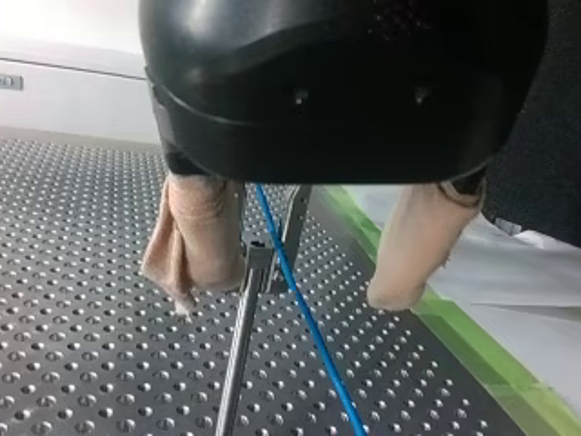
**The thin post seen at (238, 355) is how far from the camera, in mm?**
229 mm.

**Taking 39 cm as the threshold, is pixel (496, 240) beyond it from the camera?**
Yes.

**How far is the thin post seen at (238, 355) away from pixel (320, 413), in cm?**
11.0 cm.

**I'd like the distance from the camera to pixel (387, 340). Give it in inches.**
16.1 in.

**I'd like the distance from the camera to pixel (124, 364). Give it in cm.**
32.4 cm.

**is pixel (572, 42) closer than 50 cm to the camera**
No.

